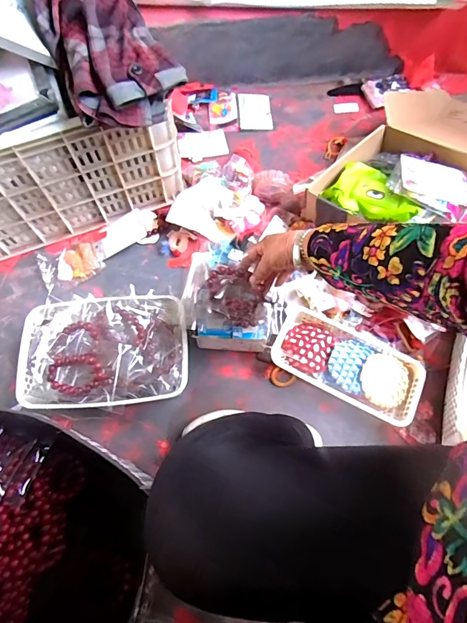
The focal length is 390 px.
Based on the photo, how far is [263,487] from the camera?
332 mm

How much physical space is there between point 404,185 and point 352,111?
43.1cm

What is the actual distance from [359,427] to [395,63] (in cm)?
99.5

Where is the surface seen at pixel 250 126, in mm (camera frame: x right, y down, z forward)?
(45, -506, 1048)

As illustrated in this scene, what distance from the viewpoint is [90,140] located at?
0.693 meters

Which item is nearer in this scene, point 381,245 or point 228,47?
point 381,245

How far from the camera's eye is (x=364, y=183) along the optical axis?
2.732 ft

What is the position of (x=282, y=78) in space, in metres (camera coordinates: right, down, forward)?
(0.138, -0.658, 1.078)

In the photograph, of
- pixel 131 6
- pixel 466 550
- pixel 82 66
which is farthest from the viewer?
pixel 131 6

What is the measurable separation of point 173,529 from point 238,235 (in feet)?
2.200

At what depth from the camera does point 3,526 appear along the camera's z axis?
25.13 inches

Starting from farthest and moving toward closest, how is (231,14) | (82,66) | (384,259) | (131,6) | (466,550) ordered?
(231,14) → (131,6) → (82,66) → (384,259) → (466,550)

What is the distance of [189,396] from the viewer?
2.548ft

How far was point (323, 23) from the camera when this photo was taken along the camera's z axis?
94.2cm

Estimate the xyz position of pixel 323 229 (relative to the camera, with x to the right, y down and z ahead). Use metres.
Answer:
(0.115, -0.105, 0.501)

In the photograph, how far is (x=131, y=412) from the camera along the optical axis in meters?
0.751

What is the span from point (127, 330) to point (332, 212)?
458 millimetres

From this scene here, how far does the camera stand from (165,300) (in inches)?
29.36

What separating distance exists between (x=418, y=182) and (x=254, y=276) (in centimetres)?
42.5

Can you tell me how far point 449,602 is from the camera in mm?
206

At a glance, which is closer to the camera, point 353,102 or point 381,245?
point 381,245

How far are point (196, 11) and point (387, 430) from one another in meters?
1.029

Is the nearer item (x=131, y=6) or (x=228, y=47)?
(x=131, y=6)
